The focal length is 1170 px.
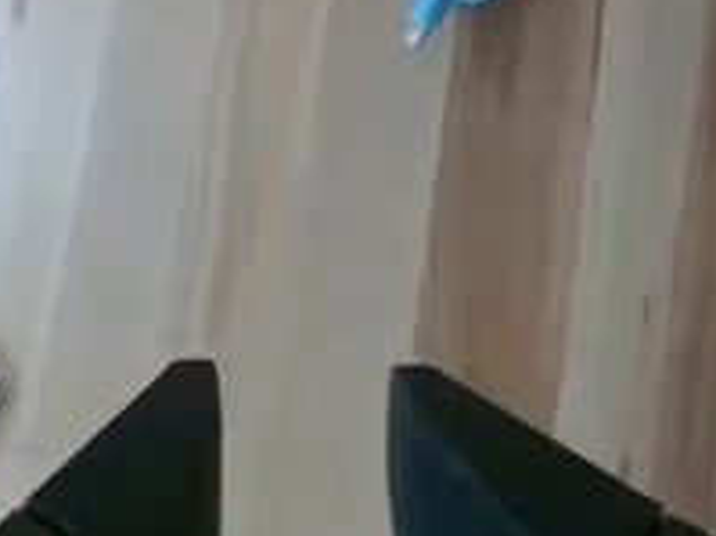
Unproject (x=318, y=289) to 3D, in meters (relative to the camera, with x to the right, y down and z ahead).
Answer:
(-0.014, 0.006, 0.363)

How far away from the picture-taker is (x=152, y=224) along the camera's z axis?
39.4cm

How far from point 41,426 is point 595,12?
0.224 m

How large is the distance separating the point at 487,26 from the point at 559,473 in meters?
0.290

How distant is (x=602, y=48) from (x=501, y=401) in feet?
0.343

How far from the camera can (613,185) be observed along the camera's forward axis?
33.4cm

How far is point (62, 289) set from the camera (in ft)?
1.323

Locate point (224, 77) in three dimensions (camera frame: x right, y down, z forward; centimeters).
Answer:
(-4.7, -6.5, 39.6)

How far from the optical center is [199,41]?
0.404 metres

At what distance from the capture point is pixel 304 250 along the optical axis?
0.369 m

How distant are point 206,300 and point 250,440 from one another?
0.160 ft

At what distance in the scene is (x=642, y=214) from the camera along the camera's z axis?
329 mm

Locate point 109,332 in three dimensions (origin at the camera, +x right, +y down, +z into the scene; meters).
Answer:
(-0.085, 0.022, 0.391)

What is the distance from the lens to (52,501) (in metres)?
0.075

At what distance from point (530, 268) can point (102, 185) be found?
0.516ft

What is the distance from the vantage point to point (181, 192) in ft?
1.288

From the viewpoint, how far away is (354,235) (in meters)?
0.363
